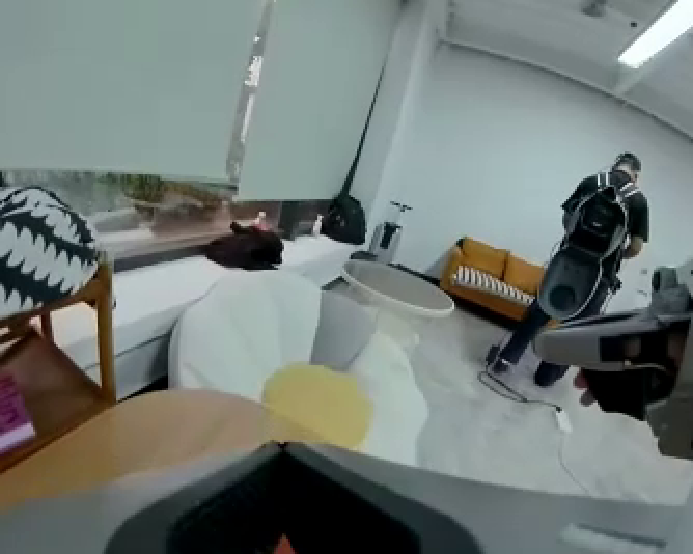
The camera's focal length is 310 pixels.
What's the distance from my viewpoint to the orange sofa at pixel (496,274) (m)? The orange sofa at pixel (496,274) has a depth from the camera of 3.3 meters.
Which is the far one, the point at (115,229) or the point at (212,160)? Comparing the point at (212,160) and the point at (115,229), the more distant object is the point at (212,160).
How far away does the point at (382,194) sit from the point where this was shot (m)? The point at (382,194) is at a depth of 2.9 meters.
